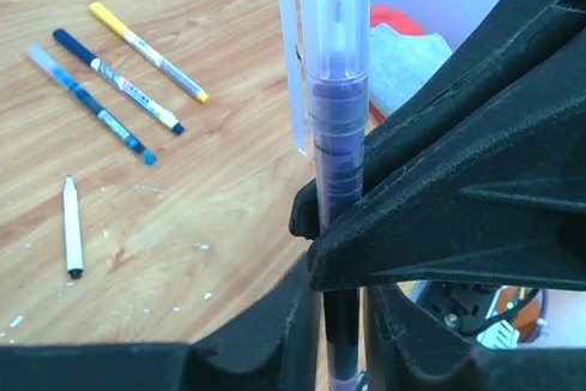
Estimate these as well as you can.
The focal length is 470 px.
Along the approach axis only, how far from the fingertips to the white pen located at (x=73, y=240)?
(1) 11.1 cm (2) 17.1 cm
1
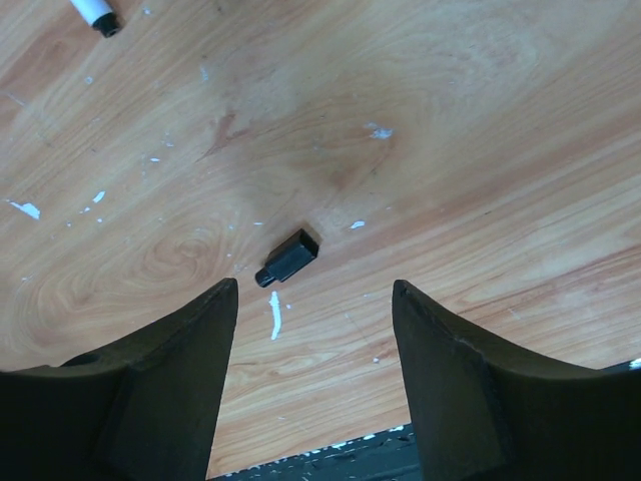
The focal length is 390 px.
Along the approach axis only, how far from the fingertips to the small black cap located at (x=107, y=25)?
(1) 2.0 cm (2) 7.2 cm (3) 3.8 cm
2
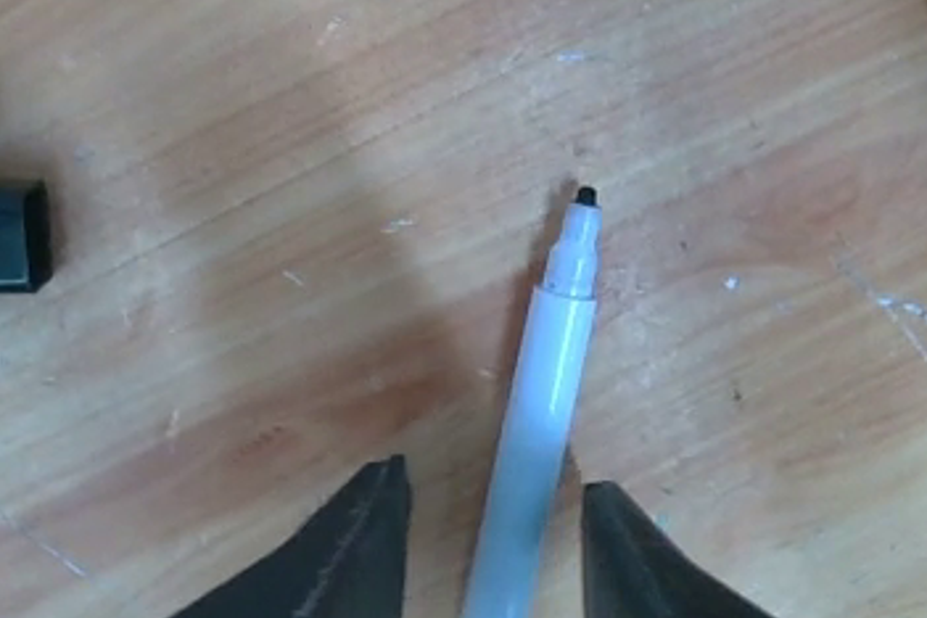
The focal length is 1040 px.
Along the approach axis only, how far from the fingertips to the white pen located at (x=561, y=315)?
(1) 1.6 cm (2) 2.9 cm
1
